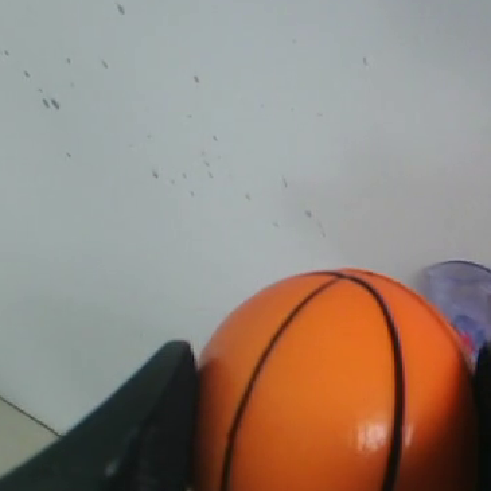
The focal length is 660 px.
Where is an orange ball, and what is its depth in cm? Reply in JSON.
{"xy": [335, 436], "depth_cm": 9.1}
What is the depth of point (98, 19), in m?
0.256
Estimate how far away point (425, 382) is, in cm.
10.3
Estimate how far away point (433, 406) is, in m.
0.102
